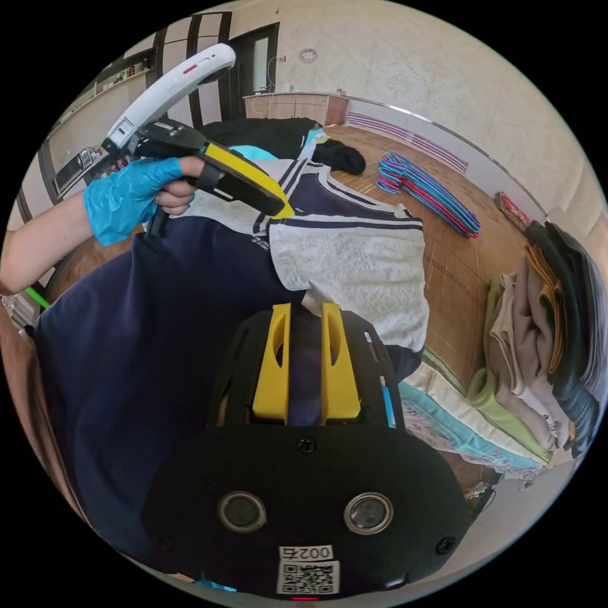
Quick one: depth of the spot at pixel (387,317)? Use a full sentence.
Looking through the camera, the spot at pixel (387,317) is about 11.8 in away.
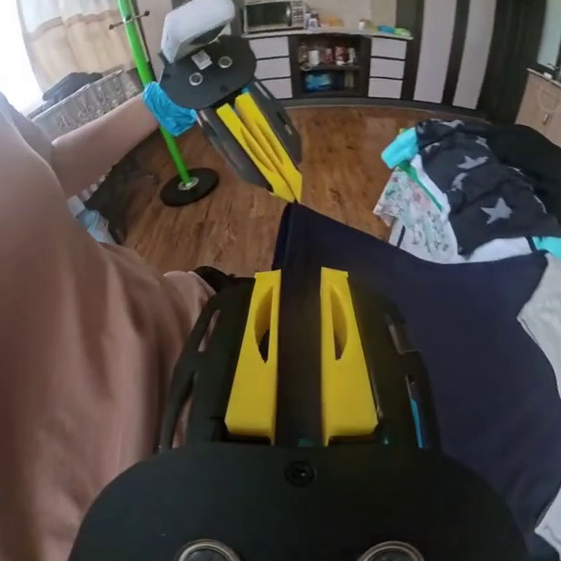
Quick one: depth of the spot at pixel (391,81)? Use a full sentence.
Looking through the camera, the spot at pixel (391,81) is about 116.7 in away.
